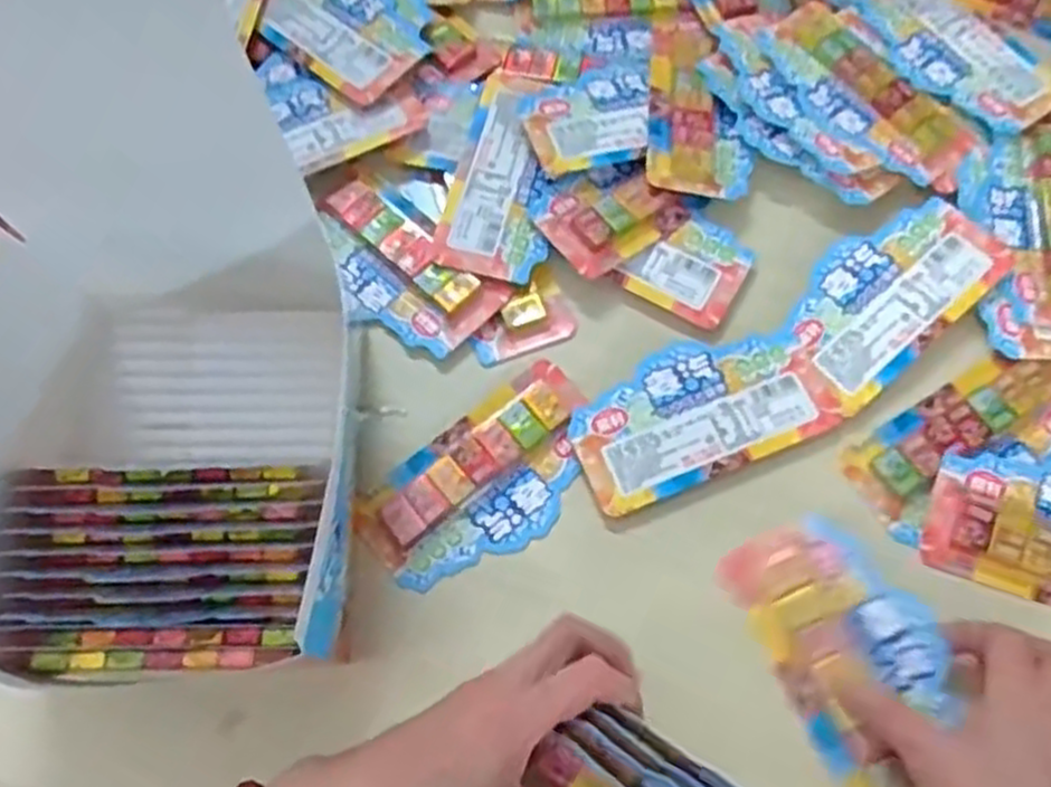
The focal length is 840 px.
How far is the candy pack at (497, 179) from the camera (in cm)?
52.0
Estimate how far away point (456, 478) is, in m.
0.460
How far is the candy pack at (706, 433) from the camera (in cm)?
47.5
